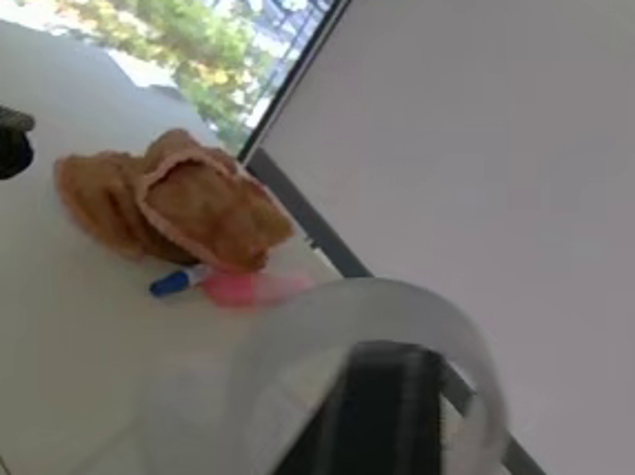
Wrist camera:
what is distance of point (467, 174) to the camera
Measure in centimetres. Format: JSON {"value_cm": 89}
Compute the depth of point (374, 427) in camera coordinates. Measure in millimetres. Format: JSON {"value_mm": 74}
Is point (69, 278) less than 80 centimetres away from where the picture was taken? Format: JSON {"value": true}
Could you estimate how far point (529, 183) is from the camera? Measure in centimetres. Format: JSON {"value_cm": 84}
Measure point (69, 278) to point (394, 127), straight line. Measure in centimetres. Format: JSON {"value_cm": 48}
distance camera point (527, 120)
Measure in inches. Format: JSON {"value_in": 33}
